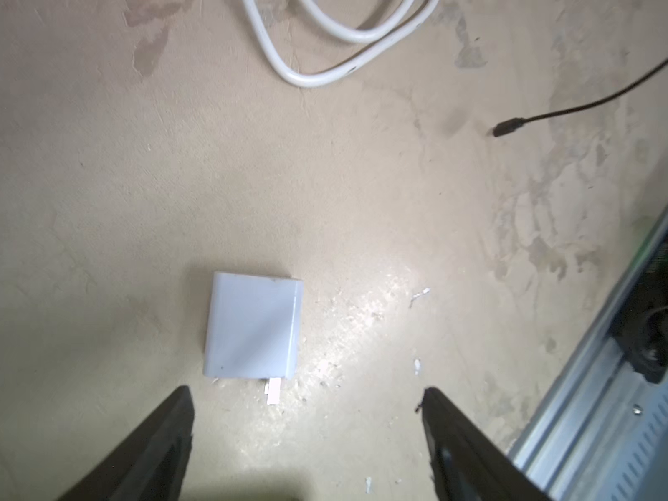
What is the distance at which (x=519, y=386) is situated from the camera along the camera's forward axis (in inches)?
9.61

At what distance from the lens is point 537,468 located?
0.25 metres

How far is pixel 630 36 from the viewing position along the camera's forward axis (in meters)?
0.32

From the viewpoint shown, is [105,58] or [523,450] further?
[523,450]

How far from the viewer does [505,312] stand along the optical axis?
0.795ft

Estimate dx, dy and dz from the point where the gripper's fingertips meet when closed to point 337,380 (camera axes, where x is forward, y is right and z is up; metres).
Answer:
(0.091, 0.009, -0.032)

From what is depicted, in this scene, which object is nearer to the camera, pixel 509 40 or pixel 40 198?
pixel 40 198

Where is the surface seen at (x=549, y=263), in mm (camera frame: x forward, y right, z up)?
(262, 187, -10)

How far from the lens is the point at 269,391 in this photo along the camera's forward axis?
0.17m

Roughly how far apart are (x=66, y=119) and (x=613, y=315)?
1.480 feet

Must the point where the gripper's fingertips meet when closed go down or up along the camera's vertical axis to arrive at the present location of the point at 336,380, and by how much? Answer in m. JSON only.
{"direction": "down", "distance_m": 0.032}

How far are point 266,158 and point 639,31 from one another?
434mm

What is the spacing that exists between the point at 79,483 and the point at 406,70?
0.26 metres

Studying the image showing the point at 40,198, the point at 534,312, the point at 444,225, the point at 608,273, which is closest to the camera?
the point at 40,198

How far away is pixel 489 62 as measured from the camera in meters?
0.25

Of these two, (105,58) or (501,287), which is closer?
(105,58)

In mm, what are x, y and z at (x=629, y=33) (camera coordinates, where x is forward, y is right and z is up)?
(320, 313, 217)

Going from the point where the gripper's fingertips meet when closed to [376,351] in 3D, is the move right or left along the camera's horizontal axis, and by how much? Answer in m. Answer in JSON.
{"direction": "right", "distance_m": 0.036}

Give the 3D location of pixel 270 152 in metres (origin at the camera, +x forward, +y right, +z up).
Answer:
(0.178, -0.042, 0.060)

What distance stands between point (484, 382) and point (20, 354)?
0.965 ft

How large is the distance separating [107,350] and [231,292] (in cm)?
7.3

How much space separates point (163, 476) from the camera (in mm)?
78

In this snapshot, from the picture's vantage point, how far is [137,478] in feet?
0.21

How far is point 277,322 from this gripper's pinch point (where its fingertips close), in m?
0.06

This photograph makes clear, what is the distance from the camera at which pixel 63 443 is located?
0.13 meters

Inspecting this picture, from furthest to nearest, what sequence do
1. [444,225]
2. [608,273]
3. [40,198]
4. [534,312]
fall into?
[608,273], [534,312], [444,225], [40,198]

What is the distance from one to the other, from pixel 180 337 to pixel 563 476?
320mm
